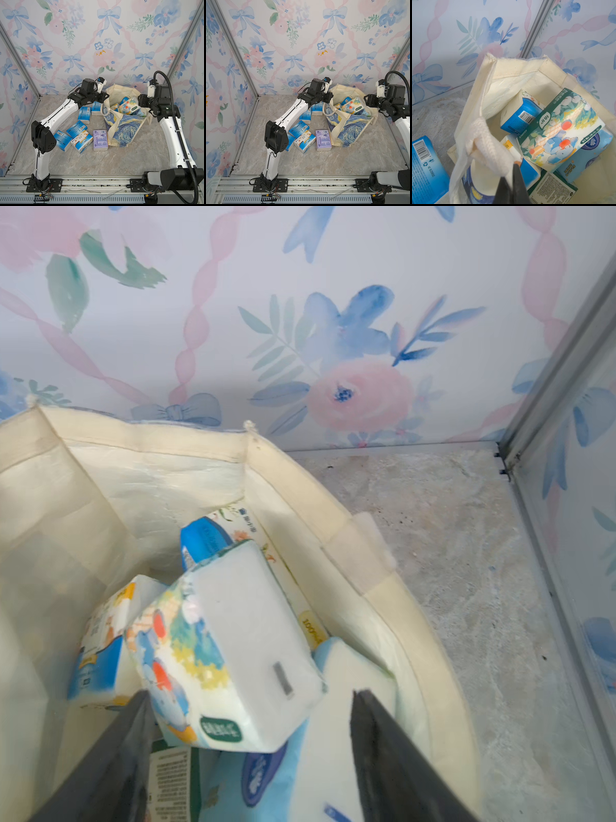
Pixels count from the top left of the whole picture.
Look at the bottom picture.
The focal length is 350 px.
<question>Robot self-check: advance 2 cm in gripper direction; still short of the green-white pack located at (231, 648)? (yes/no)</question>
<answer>yes</answer>
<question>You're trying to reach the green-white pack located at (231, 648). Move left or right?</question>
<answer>left</answer>
